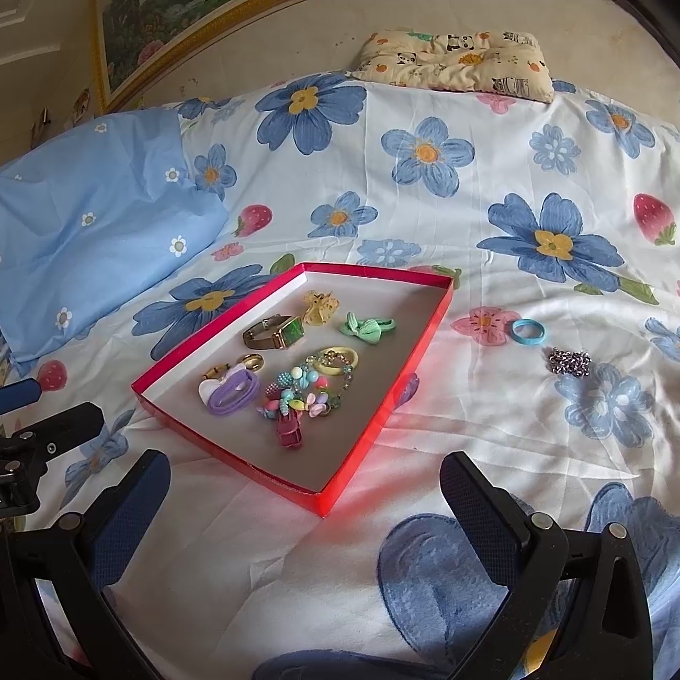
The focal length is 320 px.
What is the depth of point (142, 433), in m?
0.252
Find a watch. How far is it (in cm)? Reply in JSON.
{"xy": [276, 332], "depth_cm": 29.8}
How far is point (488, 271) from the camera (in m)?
0.382
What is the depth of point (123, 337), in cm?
45.3
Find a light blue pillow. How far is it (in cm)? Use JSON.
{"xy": [88, 220], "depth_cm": 63.8}
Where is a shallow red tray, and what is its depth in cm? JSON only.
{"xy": [365, 434], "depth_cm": 17.9}
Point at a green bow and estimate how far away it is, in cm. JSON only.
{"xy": [368, 327], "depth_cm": 28.8}
